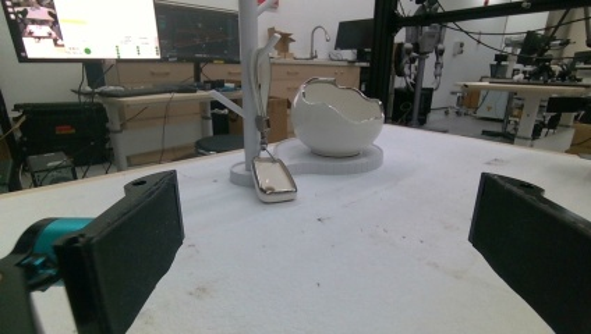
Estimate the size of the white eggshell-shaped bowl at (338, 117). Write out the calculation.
True size ≈ 12.1 cm
Edges: (294, 101), (373, 140)
Size in the image = sqrt((373 - 294)^2 + (140 - 101)^2) = 88 px
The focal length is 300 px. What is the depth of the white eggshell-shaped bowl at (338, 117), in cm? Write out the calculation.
Distance from the camera = focal length * true size / size in the image = 300 * 12.1 / 88 = 41.2 cm
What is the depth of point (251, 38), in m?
0.33
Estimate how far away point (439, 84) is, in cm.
436.7
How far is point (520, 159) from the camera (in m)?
0.49
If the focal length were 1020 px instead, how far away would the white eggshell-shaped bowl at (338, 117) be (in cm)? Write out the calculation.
Distance from the camera = focal length * true size / size in the image = 1020 * 12.1 / 88 = 140.2 cm
